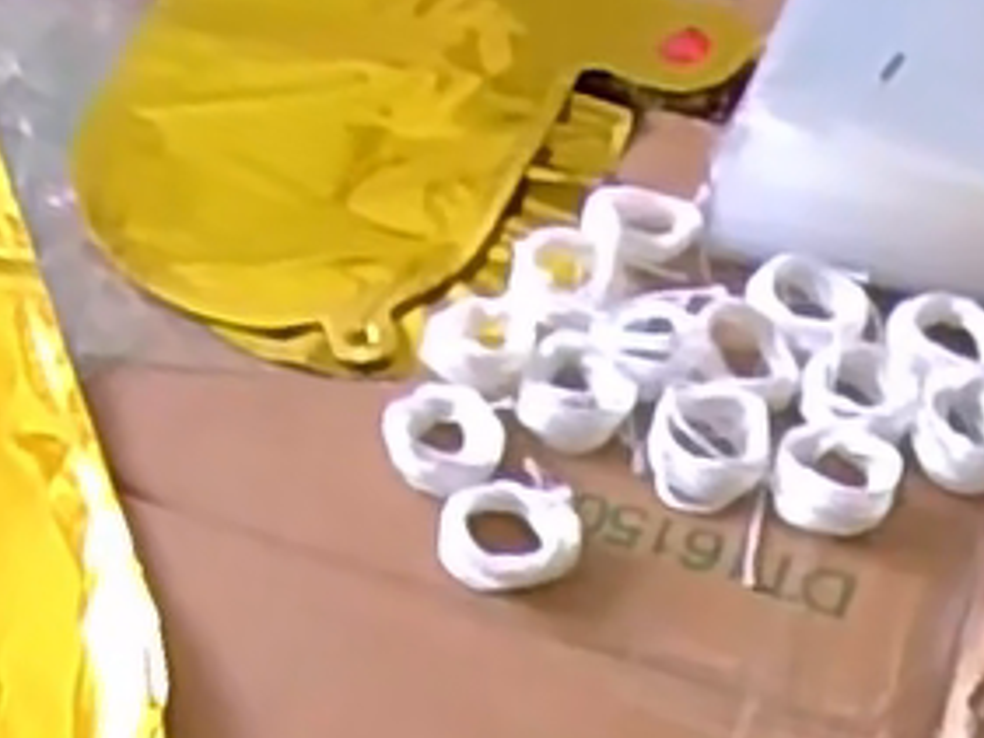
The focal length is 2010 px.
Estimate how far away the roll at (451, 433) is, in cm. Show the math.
Edge pixels: (382, 439), (507, 439)
Physical size ≈ 2.8 cm
Size in the image = 507 − 382 = 125 px
Depth = focal length × physical size ÷ size in the image = 2010 × 2.8 ÷ 125 = 45.0 cm
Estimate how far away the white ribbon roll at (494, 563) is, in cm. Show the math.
Edge pixels: (436, 536), (583, 536)
Physical size ≈ 3.1 cm
Size in the image = 583 − 436 = 147 px
Depth = focal length × physical size ÷ size in the image = 2010 × 3.1 ÷ 147 = 42.4 cm
